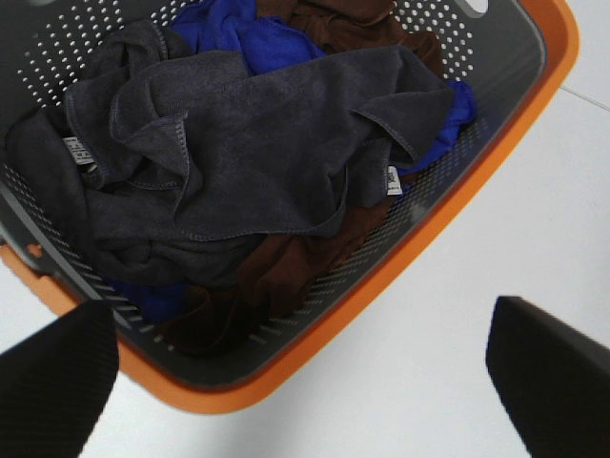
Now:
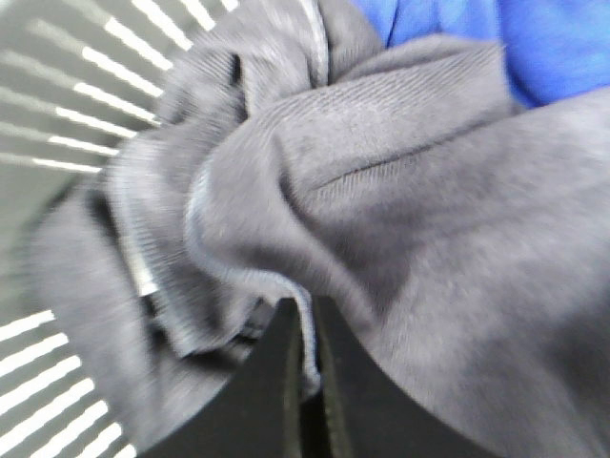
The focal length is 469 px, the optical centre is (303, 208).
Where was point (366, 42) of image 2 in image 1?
[184, 50]
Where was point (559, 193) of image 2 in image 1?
[273, 109]
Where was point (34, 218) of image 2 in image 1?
[16, 122]
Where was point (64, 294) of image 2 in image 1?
[33, 159]
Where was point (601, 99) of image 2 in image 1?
[282, 71]
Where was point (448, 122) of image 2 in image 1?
[222, 78]
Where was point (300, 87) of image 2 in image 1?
[156, 61]
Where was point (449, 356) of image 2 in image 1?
[237, 185]
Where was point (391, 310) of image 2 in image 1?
[208, 168]
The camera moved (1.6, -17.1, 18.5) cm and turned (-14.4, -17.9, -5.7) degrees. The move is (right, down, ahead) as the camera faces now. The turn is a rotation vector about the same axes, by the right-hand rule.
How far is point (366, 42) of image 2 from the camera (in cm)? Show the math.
Match in image 1: (184, 50)
Lens distortion: small
Without the rotation = (184, 50) rotated by (14.4, 17.9, 5.7) degrees = (352, -96)
Parallax in y = -96 − 42 = -138 px
Pixels from centre = -96 − 208 = -304 px
Depth = (focal length × move down − pixels from centre × move ahead) ÷ parallax = (469 × (-17.1) − (-304) × 18.5) ÷ (-138) = (-8019.9 − (-5624)) ÷ (-138) = -2395.9 ÷ (-138) = 17.4 cm
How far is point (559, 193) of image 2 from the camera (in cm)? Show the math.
Match in image 1: (273, 109)
Lens distortion: small
Without the rotation = (273, 109) rotated by (14.4, 17.9, 5.7) degrees = (445, -26)
Parallax in y = -26 − 193 = -219 px
Pixels from centre = -26 − 208 = -234 px
Depth = (focal length × move down − pixels from centre × move ahead) ÷ parallax = (469 × (-17.1) − (-234) × 18.5) ÷ (-219) = (-8019.9 − (-4329)) ÷ (-219) = -3690.9 ÷ (-219) = 16.9 cm
